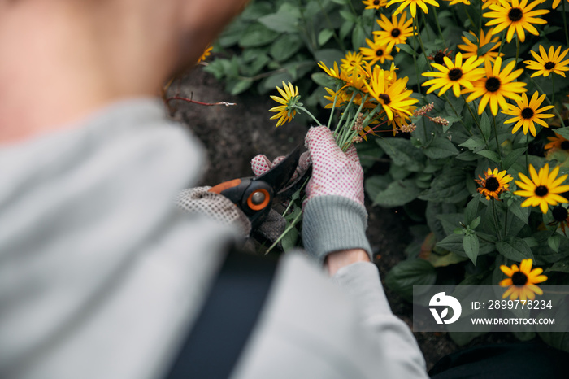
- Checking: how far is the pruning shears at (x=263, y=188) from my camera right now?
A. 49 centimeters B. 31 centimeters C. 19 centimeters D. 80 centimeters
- D.
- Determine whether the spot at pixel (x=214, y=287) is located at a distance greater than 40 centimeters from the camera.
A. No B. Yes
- B.
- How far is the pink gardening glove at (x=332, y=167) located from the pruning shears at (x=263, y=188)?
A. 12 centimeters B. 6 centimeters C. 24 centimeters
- A.
